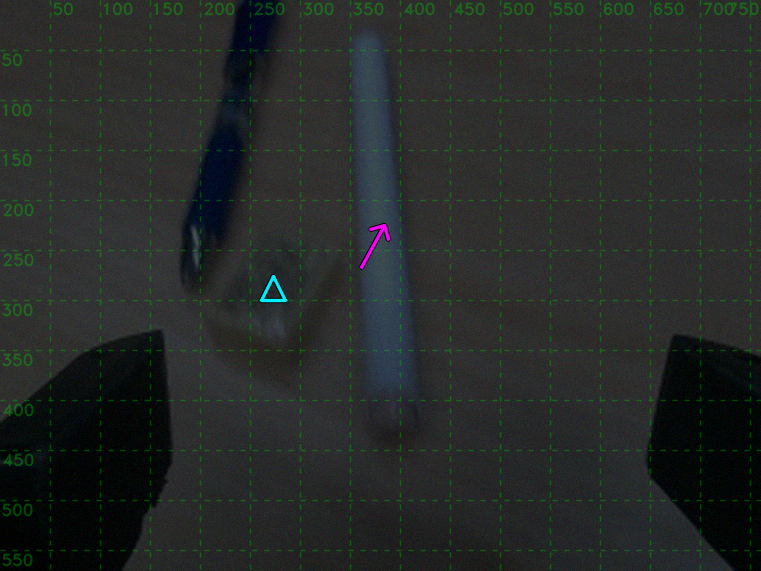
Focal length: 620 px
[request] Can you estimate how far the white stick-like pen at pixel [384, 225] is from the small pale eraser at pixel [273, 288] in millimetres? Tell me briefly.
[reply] Best guess: 36 mm.
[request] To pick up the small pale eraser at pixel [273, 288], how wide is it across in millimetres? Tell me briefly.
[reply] Somewhere near 24 mm.
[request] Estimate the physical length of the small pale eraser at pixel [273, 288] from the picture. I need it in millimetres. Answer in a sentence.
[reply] I'd say 35 mm.
